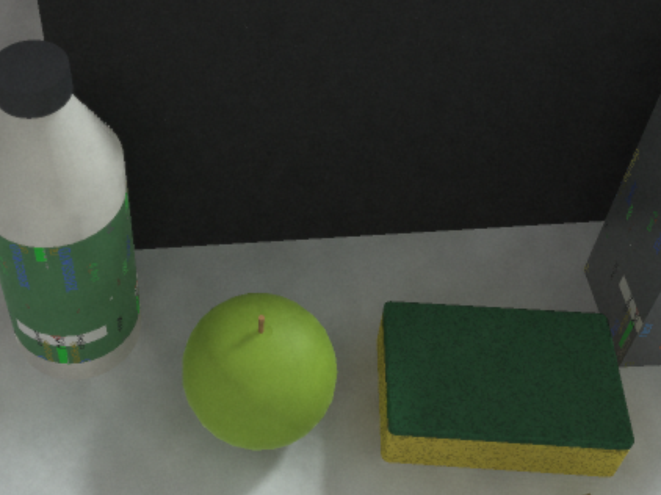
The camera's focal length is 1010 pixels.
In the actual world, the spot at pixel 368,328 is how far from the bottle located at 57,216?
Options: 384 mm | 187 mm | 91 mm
187 mm
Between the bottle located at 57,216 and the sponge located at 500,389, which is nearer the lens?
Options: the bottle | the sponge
the bottle
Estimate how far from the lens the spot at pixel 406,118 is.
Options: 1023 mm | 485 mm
485 mm
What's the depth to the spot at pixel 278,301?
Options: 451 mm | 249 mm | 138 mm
451 mm
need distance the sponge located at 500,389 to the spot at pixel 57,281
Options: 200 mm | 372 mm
200 mm
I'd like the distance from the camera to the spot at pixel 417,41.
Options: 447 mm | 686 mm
447 mm
